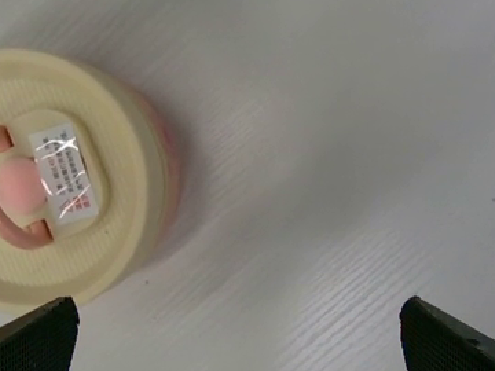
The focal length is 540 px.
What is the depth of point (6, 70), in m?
0.224
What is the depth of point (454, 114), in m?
0.271
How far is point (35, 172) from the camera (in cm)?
22.7
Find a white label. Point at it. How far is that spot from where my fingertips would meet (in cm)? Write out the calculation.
Where the fingertips would meet: pixel (235, 307), depth ≈ 14.9 cm
White label: pixel (70, 195), depth ≈ 22.8 cm
Ahead = object depth − fingertip depth = 22.8 − 14.9 = 7.9 cm
Right of the fingertips ≈ -7.2 cm
Down from the fingertips ≈ -3.6 cm
Total distance = √(ahead² + right² + down²) = √(7.9² + (-7.2)² + (-3.6)²) = 11.3 cm
